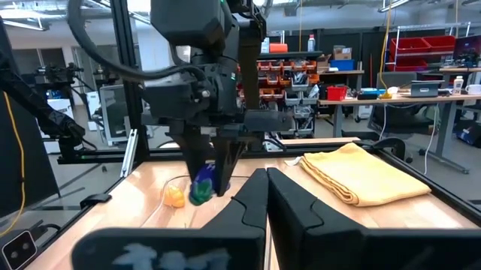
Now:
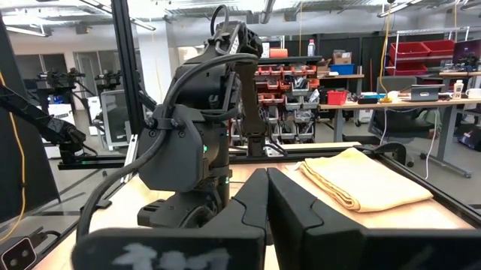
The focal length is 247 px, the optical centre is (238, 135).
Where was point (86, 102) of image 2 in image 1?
[84, 97]
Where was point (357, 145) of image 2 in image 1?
[356, 141]
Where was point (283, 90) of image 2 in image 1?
[283, 85]
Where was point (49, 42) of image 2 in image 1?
[47, 36]
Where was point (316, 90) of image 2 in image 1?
[315, 85]
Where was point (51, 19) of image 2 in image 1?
[49, 12]
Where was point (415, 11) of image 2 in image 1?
[417, 6]
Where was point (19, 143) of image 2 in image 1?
[18, 138]
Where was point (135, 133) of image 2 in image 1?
[134, 127]
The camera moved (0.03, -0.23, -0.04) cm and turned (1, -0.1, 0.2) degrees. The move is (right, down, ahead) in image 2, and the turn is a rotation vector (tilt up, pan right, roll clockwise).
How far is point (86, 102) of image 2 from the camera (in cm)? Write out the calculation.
Match in image 1: (84, 97)
Lens distortion: small
Without the rotation = (84, 97) rotated by (-1, 0.1, -0.2) degrees = (85, 102)
Disparity in x = 85 - 86 = -1 px, too small to triangulate
Depth by eye ~ 258.6 cm
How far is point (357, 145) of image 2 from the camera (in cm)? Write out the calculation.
Match in image 1: (356, 141)
Lens distortion: small
Without the rotation = (356, 141) rotated by (-1, 0.1, -0.2) degrees = (357, 145)
Disparity in x = 357 - 357 = 0 px, too small to triangulate
Depth by eye ~ 70.9 cm
